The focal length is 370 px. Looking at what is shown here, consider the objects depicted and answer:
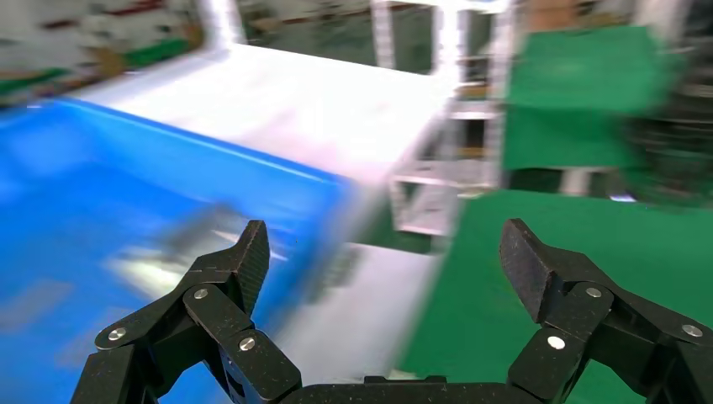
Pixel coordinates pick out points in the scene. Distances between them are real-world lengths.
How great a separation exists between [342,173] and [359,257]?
0.424 m

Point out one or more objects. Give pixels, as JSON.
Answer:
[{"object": "bin", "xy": [127, 194]}]

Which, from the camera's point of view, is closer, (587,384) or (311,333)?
(587,384)

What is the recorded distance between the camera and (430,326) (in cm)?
54.6

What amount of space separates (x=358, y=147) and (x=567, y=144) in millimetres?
1100

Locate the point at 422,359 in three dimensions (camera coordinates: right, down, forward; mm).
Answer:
(90, 212, 503)

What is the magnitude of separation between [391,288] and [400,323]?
3.55 inches

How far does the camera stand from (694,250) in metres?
0.594

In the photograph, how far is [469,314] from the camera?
1.817ft

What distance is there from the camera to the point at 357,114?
0.558 m

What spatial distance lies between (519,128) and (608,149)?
29.9 centimetres

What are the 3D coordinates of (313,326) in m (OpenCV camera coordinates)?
(-0.084, 0.228, 0.696)

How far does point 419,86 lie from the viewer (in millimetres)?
604

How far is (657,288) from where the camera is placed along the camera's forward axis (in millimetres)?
547

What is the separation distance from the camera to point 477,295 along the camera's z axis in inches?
22.86

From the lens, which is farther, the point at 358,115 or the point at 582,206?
the point at 582,206

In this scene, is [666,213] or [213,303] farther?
[666,213]

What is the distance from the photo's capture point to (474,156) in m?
1.720
